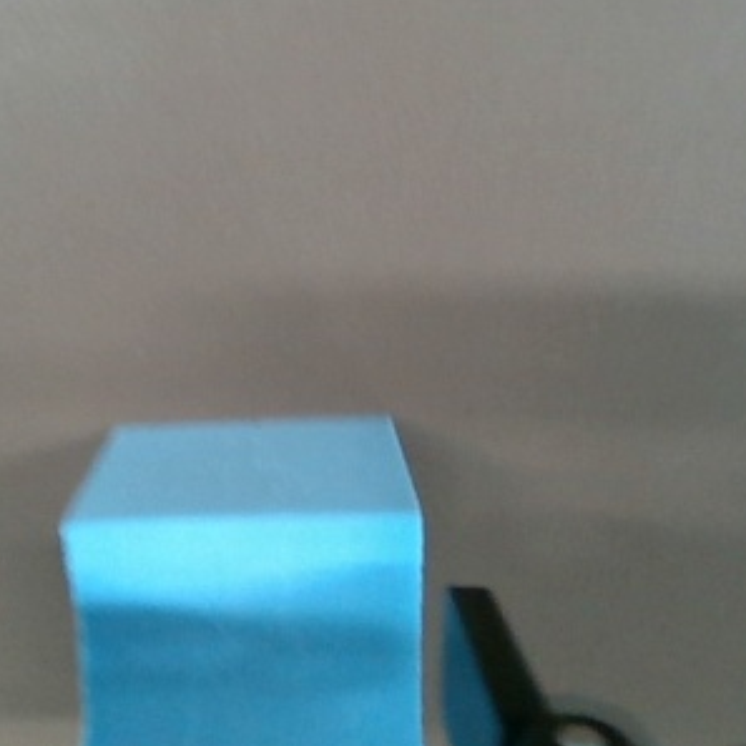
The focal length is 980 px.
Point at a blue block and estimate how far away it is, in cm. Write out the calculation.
Location: (247, 551)
Opposite edges: (80, 640), (421, 629)
Apparent size = √((421 - 80)² + (640 - 629)²) = 341 px
Physical size ≈ 5.5 cm
Distance = focal length · physical size / apparent size = 980 · 5.5 / 341 = 15.8 cm
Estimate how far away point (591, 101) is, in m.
0.213
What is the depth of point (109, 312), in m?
0.220
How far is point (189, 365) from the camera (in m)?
0.221
